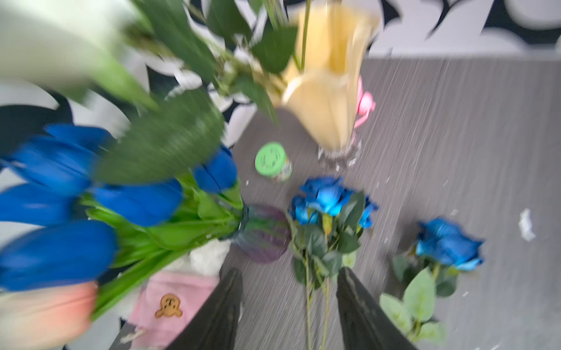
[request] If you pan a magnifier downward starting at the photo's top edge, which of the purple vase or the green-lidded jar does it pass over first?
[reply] the green-lidded jar
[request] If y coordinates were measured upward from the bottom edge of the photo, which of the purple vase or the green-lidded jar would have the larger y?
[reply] the green-lidded jar
